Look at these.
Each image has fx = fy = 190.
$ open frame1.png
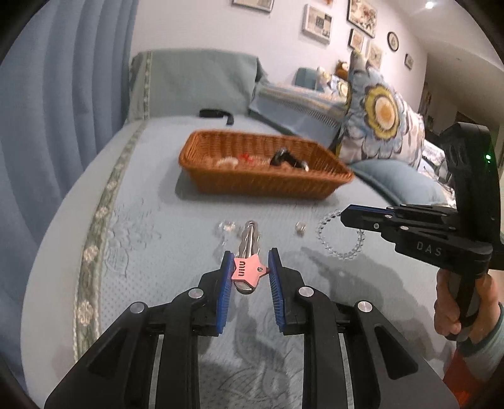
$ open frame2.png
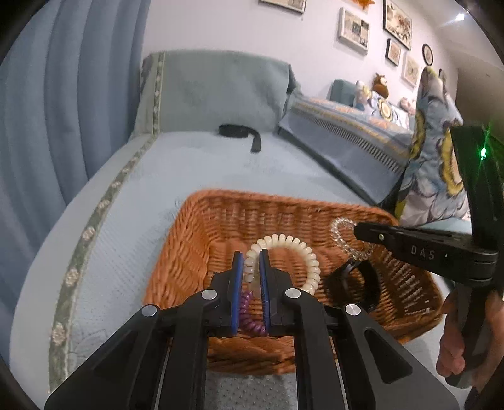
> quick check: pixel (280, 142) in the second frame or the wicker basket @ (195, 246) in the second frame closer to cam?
wicker basket @ (195, 246) in the second frame
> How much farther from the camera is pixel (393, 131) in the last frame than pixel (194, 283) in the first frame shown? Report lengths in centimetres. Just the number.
24.6
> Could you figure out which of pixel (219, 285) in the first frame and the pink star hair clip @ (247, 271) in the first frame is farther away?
pink star hair clip @ (247, 271) in the first frame
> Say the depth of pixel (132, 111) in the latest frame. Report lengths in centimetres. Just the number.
78.7
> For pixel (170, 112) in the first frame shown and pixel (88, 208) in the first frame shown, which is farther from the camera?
pixel (170, 112) in the first frame shown
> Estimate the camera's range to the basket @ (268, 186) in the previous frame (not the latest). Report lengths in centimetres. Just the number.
30.0
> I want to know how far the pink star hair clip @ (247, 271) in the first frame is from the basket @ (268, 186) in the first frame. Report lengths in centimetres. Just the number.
20.6
